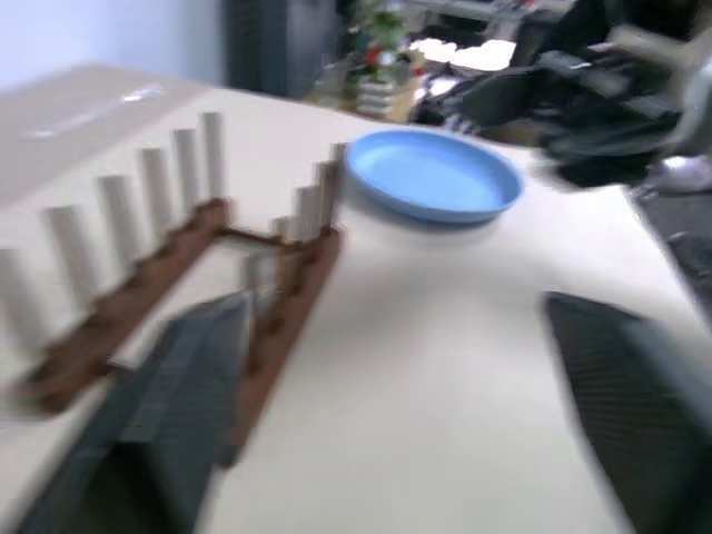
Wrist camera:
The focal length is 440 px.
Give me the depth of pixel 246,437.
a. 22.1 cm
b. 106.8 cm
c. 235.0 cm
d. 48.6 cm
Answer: a
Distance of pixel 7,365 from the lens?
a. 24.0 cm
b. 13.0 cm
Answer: a
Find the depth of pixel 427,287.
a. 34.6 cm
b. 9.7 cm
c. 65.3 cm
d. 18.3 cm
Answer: a
